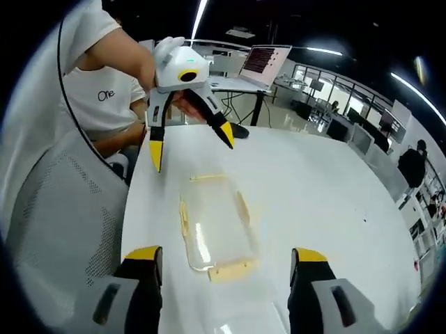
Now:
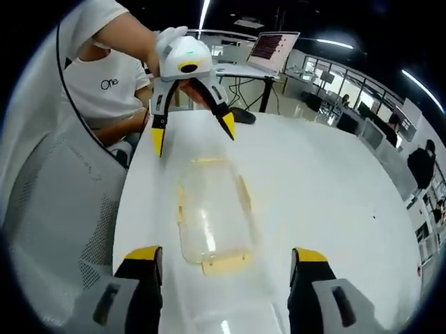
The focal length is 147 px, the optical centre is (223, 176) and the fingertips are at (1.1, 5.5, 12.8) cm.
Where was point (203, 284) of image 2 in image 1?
[210, 290]
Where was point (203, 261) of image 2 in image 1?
[209, 269]
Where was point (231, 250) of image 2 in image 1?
[234, 259]
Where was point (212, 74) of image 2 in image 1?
[206, 85]
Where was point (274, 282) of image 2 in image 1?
[275, 286]
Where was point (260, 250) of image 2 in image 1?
[261, 258]
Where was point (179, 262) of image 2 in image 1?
[186, 272]
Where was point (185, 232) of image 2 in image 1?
[191, 244]
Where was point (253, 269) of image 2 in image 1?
[255, 275]
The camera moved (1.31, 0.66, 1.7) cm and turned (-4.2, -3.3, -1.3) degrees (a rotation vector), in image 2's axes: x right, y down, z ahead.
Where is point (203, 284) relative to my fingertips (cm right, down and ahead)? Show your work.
Same point in image 1: (210, 290)
Lens distortion: significant, but it mostly cancels in the depth
Corrected for the turn = (210, 290) rotated by (4.2, 3.3, 1.3) degrees = (217, 273)
Parallax in x = 217 − 203 = 14 px
Pixels from centre = 217 − 223 = -6 px
Depth = (focal length × move right − pixels from centre × move ahead) ÷ parallax = (147 × 1.31 − (-6) × 1.7) ÷ 14 = (192.57 − (-10.2)) ÷ 14 = 202.77 ÷ 14 = 14.5 cm
Right of the camera ≈ -2.5 cm
Down from the camera ≈ 13.3 cm
From the fingertips = (right, down, depth) − fingertips = (-2.5, 13.3, 14.5) − (1.1, 5.5, 12.8) = (-3.6, 7.8, 1.7) cm
Between the fingers? no
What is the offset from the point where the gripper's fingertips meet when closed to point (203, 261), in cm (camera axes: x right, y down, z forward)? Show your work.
Same point in image 1: (209, 269)
Lens distortion: significant, but it mostly cancels in the depth
Corrected for the turn = (209, 269) rotated by (4.2, 3.3, 1.3) degrees = (216, 254)
Parallax in x = 216 − 203 = 13 px
Pixels from centre = 216 − 223 = -7 px
Depth = (focal length × move right − pixels from centre × move ahead) ÷ parallax = (147 × 1.31 − (-7) × 1.7) ÷ 13 = (192.57 − (-11.9)) ÷ 13 = 204.47 ÷ 13 = 15.7 cm
Right of the camera ≈ -2.5 cm
Down from the camera ≈ 10.3 cm
From the fingertips = (right, down, depth) − fingertips = (-2.5, 10.3, 15.7) − (1.1, 5.5, 12.8) = (-3.6, 4.8, 2.9) cm
Between the fingers? no
